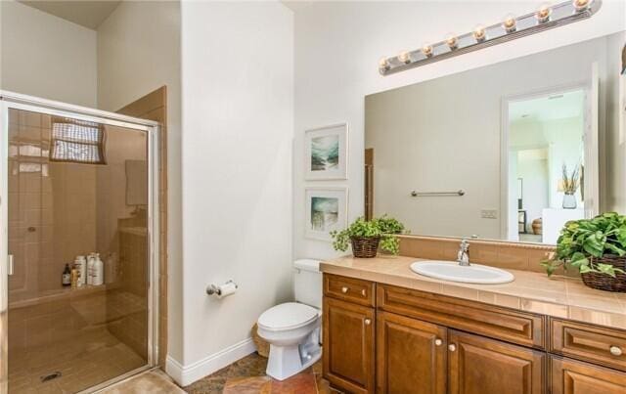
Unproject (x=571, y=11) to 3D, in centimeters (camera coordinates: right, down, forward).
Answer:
(134, -97, 157)

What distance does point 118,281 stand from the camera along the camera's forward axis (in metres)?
2.40

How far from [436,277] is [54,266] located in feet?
9.06

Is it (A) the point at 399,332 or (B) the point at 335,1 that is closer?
(A) the point at 399,332

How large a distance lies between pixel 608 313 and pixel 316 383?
1.63 metres

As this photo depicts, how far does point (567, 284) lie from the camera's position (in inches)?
56.7

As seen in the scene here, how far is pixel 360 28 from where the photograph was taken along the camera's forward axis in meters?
2.37

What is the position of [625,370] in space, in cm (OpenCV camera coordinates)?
(111, 62, 108)

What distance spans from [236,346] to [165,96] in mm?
1926

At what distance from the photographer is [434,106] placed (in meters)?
2.04

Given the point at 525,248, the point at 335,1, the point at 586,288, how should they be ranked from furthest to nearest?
the point at 335,1 > the point at 525,248 > the point at 586,288

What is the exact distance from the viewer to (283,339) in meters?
2.00

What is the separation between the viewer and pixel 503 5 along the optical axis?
1787mm

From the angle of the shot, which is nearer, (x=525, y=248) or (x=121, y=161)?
(x=525, y=248)

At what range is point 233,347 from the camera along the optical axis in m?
2.29

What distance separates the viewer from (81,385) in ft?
6.44

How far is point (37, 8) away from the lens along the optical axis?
2812 millimetres

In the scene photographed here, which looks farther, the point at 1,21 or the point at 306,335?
the point at 1,21

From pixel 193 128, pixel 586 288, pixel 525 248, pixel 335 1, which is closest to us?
pixel 586 288

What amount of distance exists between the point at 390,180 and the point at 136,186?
190 cm

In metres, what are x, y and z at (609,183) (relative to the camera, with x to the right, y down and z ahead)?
(1.49, -0.07, 1.52)

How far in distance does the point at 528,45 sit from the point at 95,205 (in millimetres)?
3269

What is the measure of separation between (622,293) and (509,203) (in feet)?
2.12
